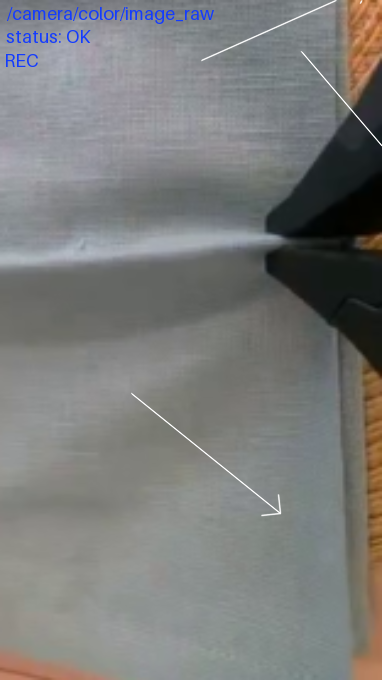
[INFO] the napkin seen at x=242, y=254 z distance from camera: 0.117 m
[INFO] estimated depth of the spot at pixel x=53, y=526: 0.140 m
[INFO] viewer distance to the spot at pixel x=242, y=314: 0.120 m
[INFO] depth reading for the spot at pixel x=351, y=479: 0.120 m
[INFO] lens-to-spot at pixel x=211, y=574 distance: 0.131 m
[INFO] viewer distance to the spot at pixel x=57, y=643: 0.145 m
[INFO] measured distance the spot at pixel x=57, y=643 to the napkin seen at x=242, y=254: 0.117 m
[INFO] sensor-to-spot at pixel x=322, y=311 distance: 0.077 m
